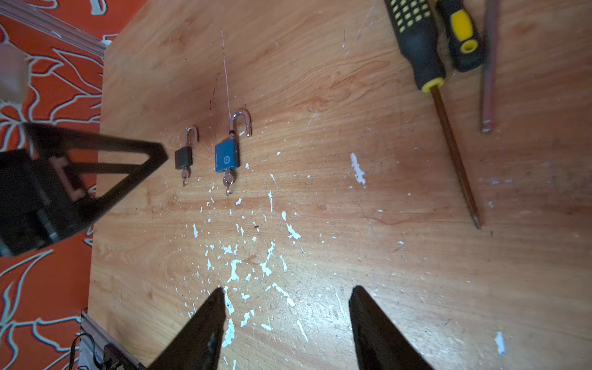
Prompt: In this image, is the black-and-yellow screwdriver at x=410, y=13 less than 3 inches from the tips of the fingers? Reply YES or NO.
Response: NO

Prompt: how much left or right till im lined up with the padlock at x=227, y=149
Response: left 3.1 inches

Prompt: Along the gripper's pointing direction, would the padlock at x=227, y=149 lie beyond a 4.7 inches advance? Reply YES or NO.
Response: YES

